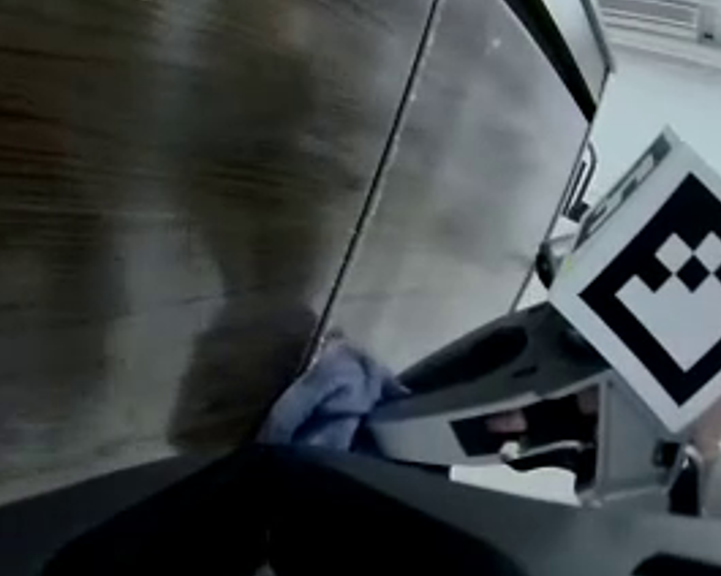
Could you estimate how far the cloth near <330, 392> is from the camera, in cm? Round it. Roughly 21 cm
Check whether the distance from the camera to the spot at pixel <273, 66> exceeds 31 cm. Nope
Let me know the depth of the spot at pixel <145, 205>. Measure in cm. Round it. Roughly 12 cm
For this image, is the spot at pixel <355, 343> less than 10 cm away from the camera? Nope
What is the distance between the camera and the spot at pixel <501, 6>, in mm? Roughly 230 mm
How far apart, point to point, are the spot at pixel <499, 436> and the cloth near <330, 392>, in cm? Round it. Roughly 8 cm
